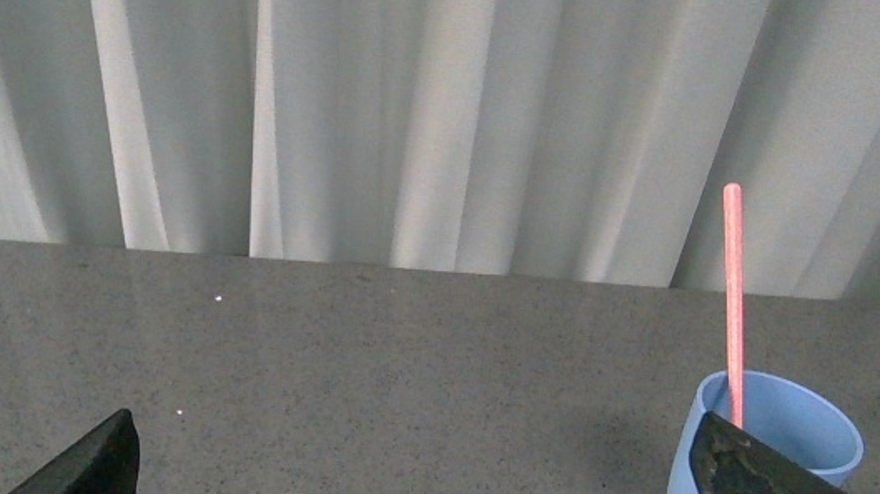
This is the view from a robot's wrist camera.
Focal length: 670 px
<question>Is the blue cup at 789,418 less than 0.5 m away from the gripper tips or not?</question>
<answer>yes</answer>
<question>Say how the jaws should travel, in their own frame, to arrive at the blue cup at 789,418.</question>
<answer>0.239 m right / 0.175 m down / 0.207 m forward</answer>
